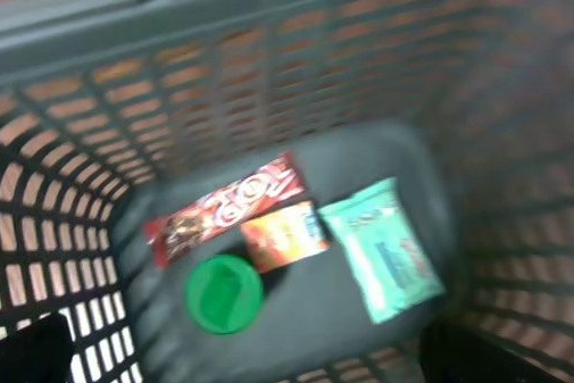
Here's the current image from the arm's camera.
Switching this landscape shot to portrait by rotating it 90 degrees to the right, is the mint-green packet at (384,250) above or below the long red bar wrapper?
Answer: below
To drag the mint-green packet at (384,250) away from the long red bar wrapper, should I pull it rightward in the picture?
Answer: yes
